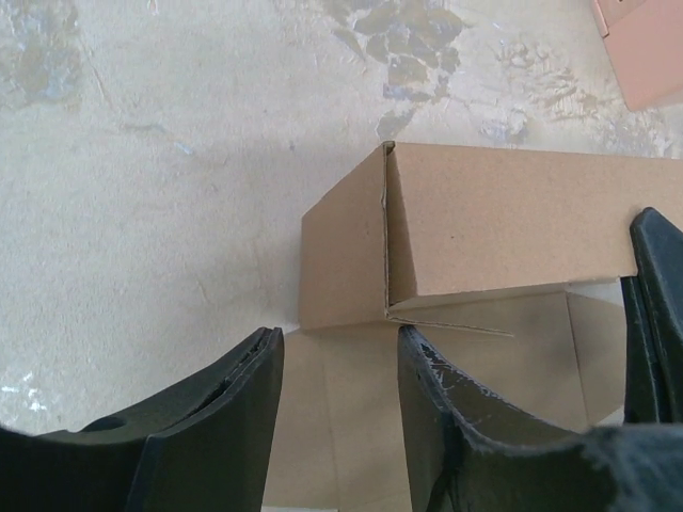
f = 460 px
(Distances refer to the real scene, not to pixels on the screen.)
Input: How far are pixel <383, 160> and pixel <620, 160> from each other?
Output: From pixel <383, 160> to pixel <620, 160> it is 106 mm.
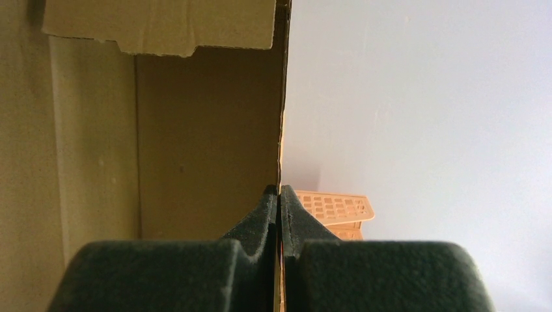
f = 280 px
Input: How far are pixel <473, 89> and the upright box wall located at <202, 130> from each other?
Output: From pixel <473, 89> to the upright box wall located at <202, 130> it is 608 mm.
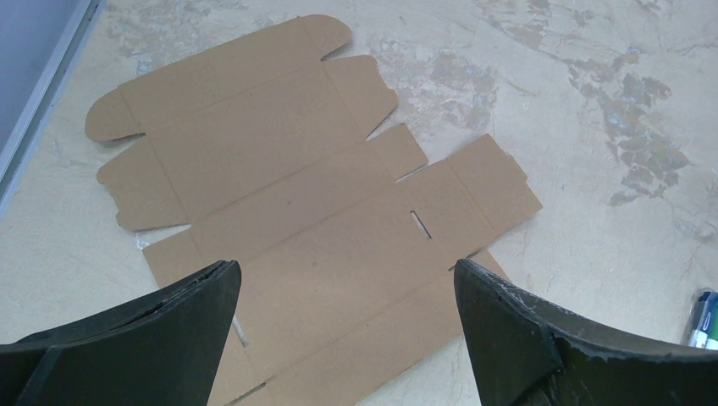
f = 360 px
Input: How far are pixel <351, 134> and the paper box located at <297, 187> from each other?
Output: From pixel <351, 134> to the paper box located at <297, 187> it is 72 mm.
